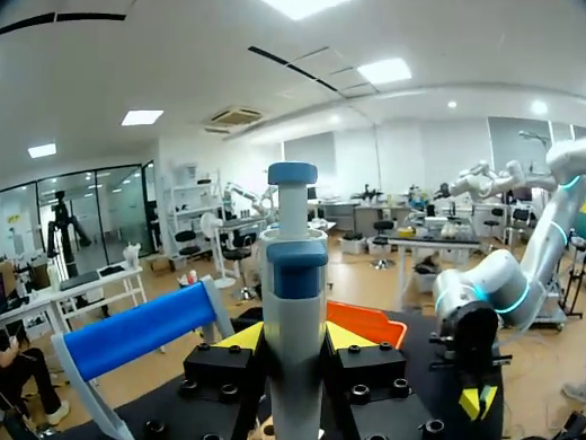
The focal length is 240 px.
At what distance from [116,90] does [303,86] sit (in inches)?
97.30

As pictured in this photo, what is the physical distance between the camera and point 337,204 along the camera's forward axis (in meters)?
5.324

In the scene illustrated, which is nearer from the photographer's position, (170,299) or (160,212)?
(170,299)

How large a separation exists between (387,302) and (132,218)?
18.405 ft

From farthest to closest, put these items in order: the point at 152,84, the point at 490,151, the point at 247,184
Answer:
the point at 247,184 > the point at 490,151 > the point at 152,84

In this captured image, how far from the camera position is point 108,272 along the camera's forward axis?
1.413 m

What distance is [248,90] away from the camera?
2.950 m

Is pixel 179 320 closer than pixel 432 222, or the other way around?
pixel 179 320

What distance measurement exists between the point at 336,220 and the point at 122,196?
5.212 m

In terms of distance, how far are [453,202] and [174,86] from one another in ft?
11.434

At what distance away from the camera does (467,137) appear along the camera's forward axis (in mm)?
3652

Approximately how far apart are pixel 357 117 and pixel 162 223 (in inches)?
176.86

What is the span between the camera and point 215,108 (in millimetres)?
3430

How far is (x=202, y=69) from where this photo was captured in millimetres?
2123

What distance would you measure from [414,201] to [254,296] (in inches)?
111.80

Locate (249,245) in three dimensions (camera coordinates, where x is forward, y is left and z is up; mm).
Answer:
(2640, 485, -282)

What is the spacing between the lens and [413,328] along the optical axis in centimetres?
56.4

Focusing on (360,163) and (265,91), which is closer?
(265,91)

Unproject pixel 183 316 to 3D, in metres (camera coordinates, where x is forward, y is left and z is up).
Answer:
(0.330, 0.176, -0.151)

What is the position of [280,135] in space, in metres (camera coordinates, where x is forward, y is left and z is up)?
(5.560, 0.311, 2.040)

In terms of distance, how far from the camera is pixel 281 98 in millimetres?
3415

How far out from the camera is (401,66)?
2218 millimetres

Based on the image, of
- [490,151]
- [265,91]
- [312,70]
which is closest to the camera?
[312,70]
